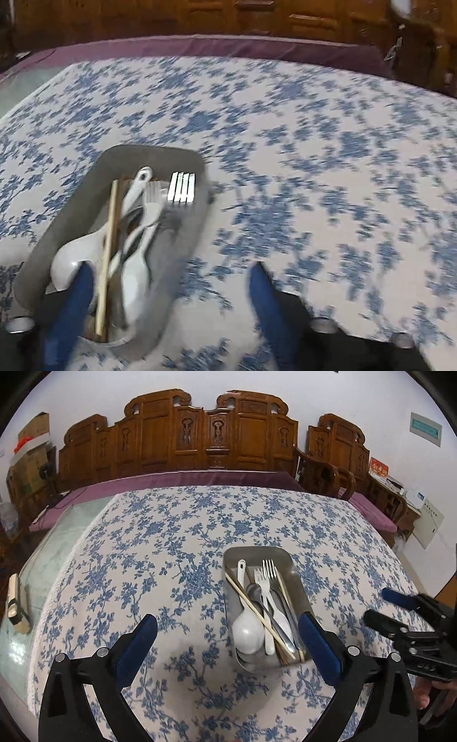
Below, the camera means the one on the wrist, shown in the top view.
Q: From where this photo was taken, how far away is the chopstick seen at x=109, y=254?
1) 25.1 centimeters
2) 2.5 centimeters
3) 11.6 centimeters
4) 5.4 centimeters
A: 1)
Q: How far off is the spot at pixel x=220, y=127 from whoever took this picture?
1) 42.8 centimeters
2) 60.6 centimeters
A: 1)
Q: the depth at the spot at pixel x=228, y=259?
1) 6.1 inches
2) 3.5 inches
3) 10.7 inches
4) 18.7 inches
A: 3)
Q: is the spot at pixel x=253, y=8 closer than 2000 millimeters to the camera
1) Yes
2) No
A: 1)
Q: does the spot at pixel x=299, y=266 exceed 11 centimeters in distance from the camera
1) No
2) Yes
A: 2)
